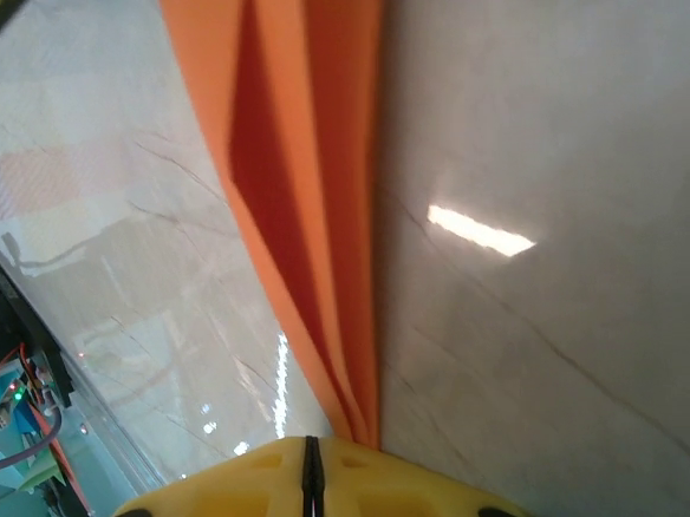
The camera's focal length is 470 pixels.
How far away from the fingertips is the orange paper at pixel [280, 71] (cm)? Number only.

7.1

